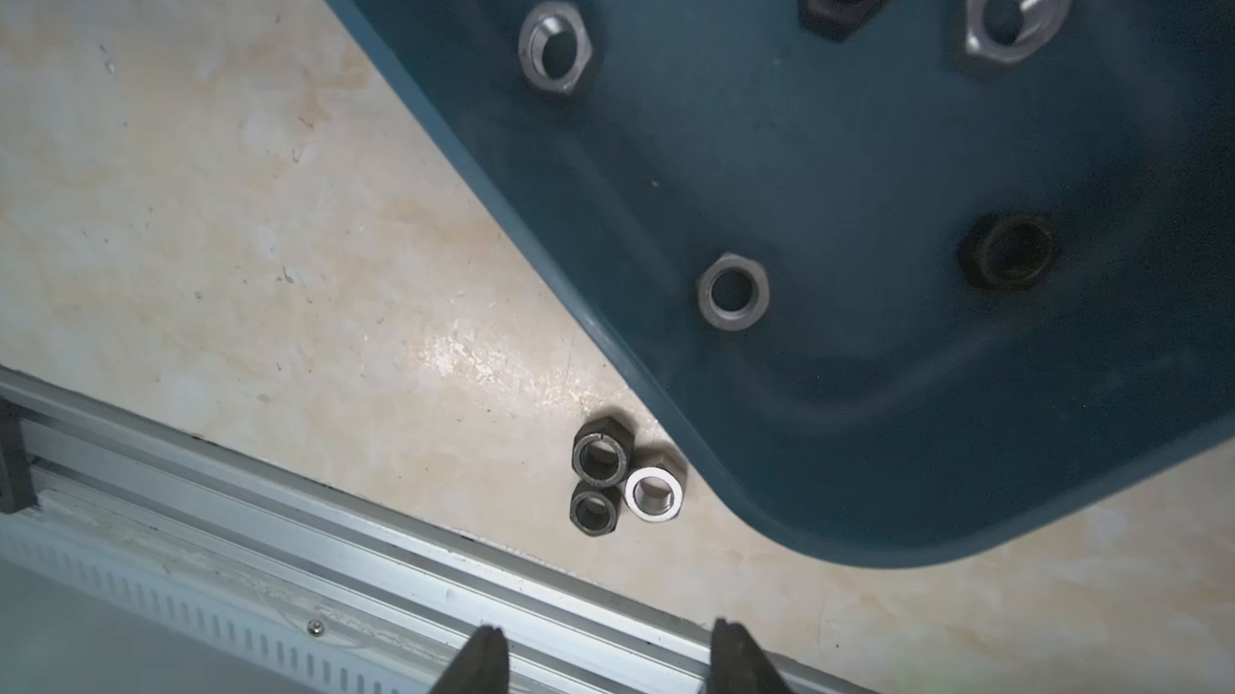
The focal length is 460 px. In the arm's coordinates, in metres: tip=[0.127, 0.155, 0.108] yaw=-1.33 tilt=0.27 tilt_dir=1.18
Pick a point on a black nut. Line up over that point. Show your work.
Black nut: pixel (840, 2)
Spot straight below the gripper: (669, 424)
Error right in the picture ~ 0.045 m
Error up in the picture ~ 0.131 m
Picture right, in the arm's axes = (cos(yaw), sin(yaw)) = (cos(-1.33), sin(-1.33)) = (0.238, -0.971)
Picture up, in the arm's axes = (-sin(yaw), cos(yaw)) = (0.971, 0.238)
Move = error right * picture right + error up * picture up = 0.045 * (0.238, -0.971) + 0.131 * (0.971, 0.238) = (0.138, -0.013) m
Target = tip + move = (0.127, 0.155) + (0.138, -0.013) = (0.265, 0.142) m
Distance to move = sqrt(0.138**2 + (-0.013)**2) = 0.139 m
Lined up already (within 0.02 m)? 0.139 >= 0.02, so no
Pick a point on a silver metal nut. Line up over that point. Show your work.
Silver metal nut: pixel (731, 312)
Spot straight below the gripper: (669, 424)
Error right in the picture ~ 0.022 m
Error up in the picture ~ 0.047 m
Picture right, in the arm's axes = (cos(yaw), sin(yaw)) = (cos(-1.33), sin(-1.33)) = (0.238, -0.971)
Picture up, in the arm's axes = (-sin(yaw), cos(yaw)) = (0.971, 0.238)
Move = error right * picture right + error up * picture up = 0.022 * (0.238, -0.971) + 0.047 * (0.971, 0.238) = (0.051, -0.010) m
Target = tip + move = (0.127, 0.155) + (0.051, -0.010) = (0.178, 0.145) m
Distance to move = sqrt(0.051**2 + (-0.010)**2) = 0.052 m
Lined up already (within 0.02 m)? 0.052 >= 0.02, so no
